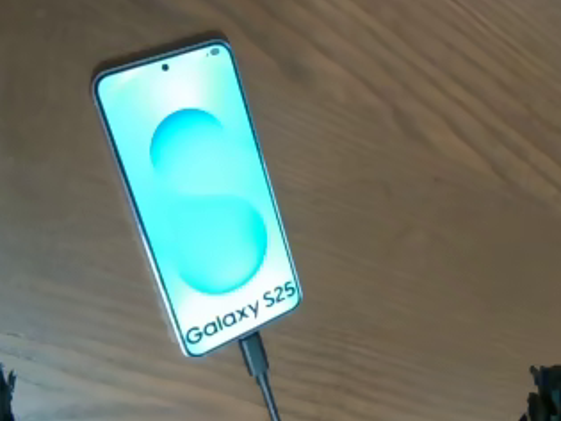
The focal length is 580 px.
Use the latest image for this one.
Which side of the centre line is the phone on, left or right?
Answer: left
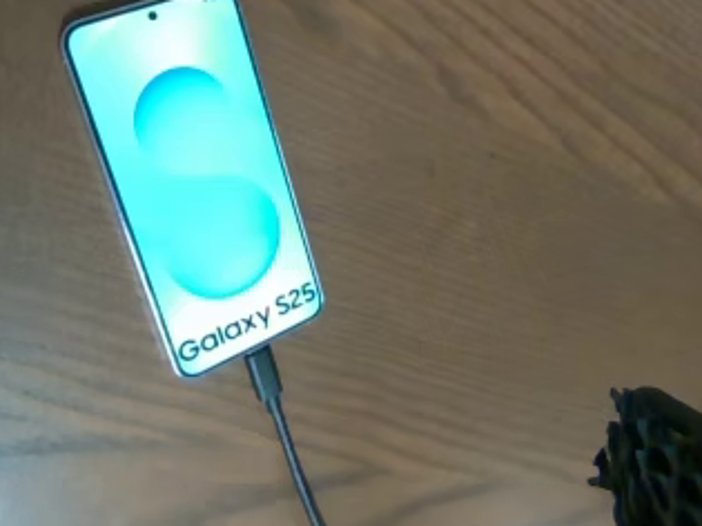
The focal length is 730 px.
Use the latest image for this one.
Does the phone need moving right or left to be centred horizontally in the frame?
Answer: right
